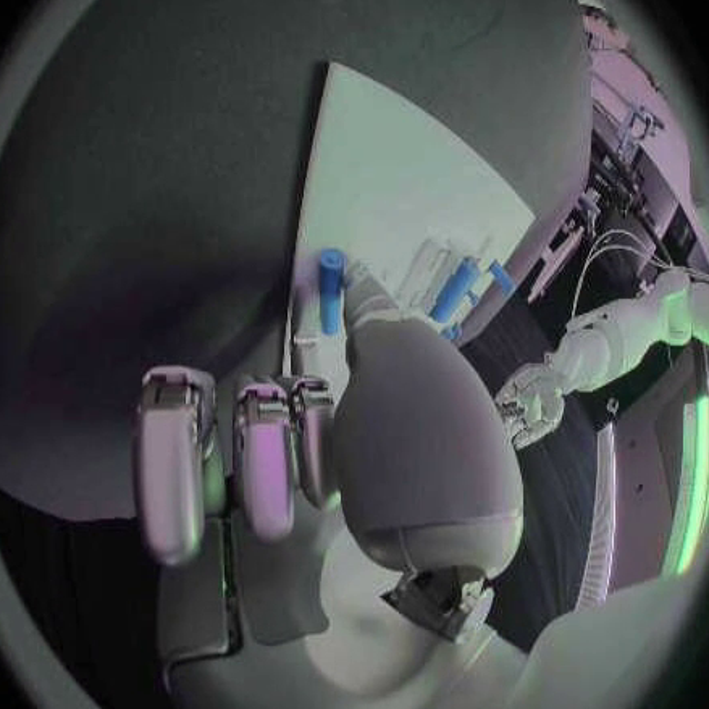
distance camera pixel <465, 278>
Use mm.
Approximately 184 mm.
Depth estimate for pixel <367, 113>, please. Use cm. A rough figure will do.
Around 7 cm.
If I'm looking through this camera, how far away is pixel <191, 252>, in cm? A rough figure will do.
I'd estimate 7 cm.
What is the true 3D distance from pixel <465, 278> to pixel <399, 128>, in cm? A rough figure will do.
About 13 cm, straight-line.
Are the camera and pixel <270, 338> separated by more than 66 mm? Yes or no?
Yes.
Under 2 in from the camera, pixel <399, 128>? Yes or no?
No.
